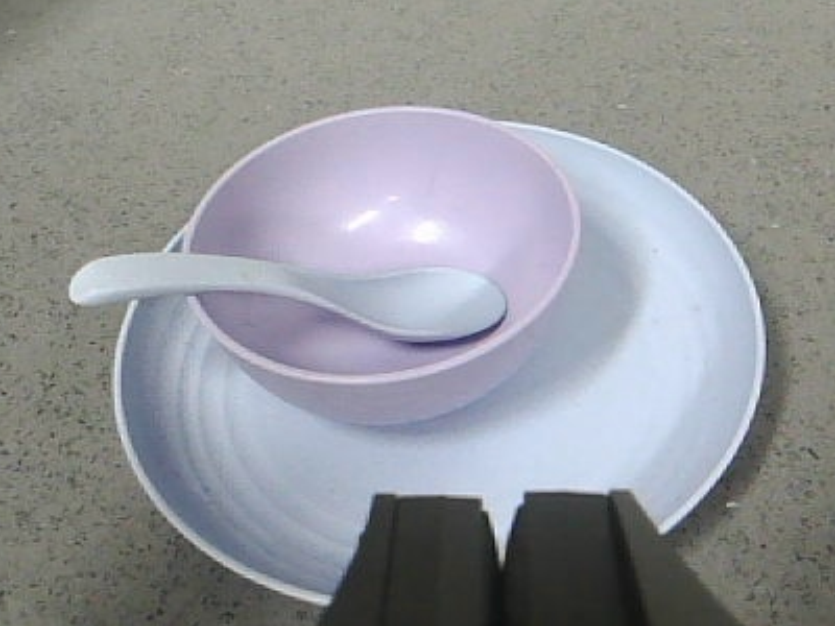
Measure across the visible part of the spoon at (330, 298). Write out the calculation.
Physical size ≈ 14.9 cm
Edge pixels: (69, 284), (505, 308)
Apparent size = √((505 − 69)² + (308 − 284)²) = 437 px
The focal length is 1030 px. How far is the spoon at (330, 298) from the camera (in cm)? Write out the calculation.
Depth = focal length × physical size ÷ apparent size = 1030 × 14.9 ÷ 437 = 35.1 cm
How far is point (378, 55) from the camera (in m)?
0.530
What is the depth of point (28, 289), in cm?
42.0
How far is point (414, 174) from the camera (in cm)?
40.2
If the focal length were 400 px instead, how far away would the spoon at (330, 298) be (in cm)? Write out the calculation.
Depth = focal length × physical size ÷ apparent size = 400 × 14.9 ÷ 437 = 13.6 cm
